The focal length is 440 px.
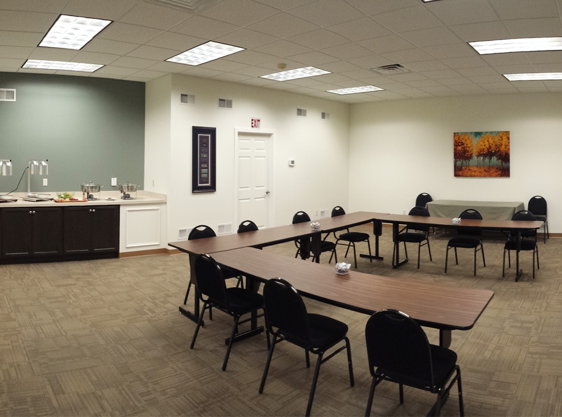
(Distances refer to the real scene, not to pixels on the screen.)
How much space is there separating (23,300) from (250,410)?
3.40 meters

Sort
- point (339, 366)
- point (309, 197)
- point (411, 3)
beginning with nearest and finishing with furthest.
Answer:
point (339, 366) → point (411, 3) → point (309, 197)

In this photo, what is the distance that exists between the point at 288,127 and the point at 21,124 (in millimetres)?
4838

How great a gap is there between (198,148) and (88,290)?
320 cm

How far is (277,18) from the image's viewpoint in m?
4.50

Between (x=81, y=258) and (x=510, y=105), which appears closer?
(x=81, y=258)

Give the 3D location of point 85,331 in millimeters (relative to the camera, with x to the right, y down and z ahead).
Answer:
(-1774, 1121, 4008)

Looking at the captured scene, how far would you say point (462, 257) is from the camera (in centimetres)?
729

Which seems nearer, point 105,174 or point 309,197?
point 105,174

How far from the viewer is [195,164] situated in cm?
759

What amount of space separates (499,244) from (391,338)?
23.3 feet

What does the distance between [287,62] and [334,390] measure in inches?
190

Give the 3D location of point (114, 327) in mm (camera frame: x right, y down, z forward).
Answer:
(-1556, 1114, 4125)

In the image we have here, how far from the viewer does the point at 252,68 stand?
22.4 ft

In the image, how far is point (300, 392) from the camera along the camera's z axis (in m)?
2.99

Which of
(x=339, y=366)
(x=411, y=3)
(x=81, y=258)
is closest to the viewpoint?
(x=339, y=366)

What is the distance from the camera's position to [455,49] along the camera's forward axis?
564 centimetres

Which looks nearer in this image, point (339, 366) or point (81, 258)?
point (339, 366)

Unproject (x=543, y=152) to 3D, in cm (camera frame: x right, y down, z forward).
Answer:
(536, -114, 902)

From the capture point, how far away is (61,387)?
3016 mm

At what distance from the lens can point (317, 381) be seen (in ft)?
10.3

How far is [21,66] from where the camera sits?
21.5 feet

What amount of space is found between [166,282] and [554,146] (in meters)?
8.03
